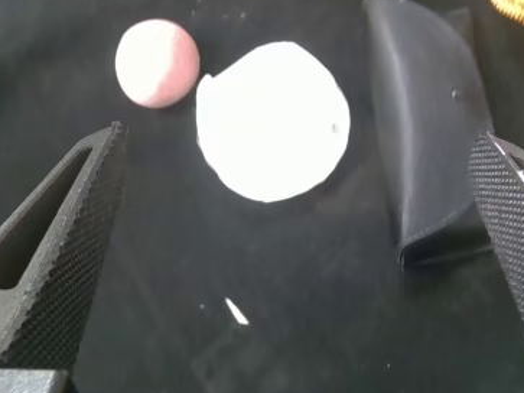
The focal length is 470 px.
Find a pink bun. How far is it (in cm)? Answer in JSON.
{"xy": [158, 51], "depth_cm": 35.7}
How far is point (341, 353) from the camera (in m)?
0.267
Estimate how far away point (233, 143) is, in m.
0.312
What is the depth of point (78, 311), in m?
0.095
